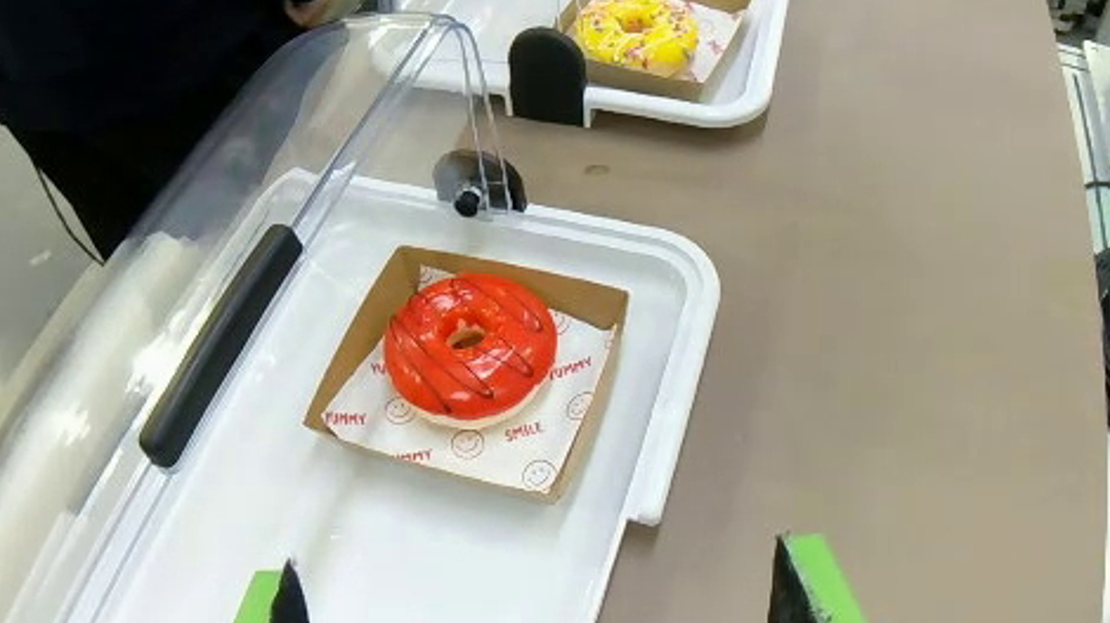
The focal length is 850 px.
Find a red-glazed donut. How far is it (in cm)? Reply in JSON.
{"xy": [468, 345], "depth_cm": 46.0}
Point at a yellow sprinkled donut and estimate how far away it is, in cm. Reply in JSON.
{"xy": [643, 31], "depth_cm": 61.3}
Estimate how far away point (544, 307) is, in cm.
47.3
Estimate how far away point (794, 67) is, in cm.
62.8
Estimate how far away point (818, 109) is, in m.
0.60
